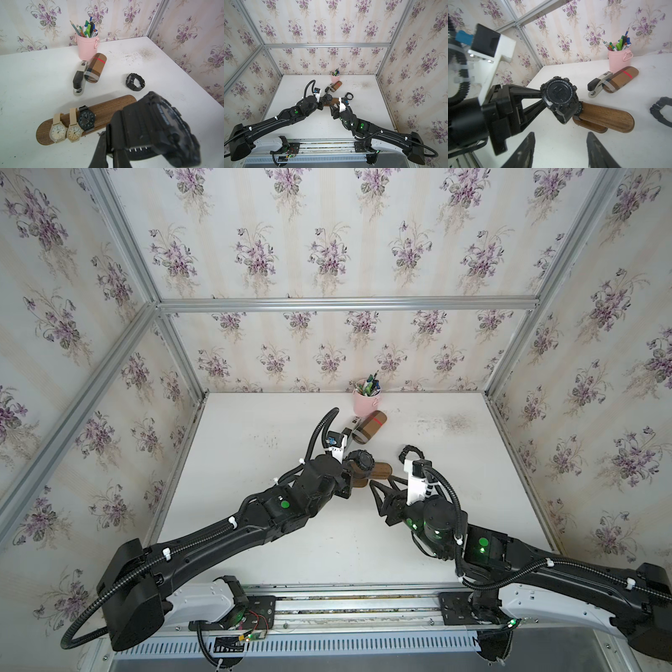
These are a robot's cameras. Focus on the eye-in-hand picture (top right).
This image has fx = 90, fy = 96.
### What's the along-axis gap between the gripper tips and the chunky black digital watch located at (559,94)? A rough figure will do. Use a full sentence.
Only counting the approach direction, the chunky black digital watch located at (559,94) is forward of the fingertip plane by 5 centimeters.

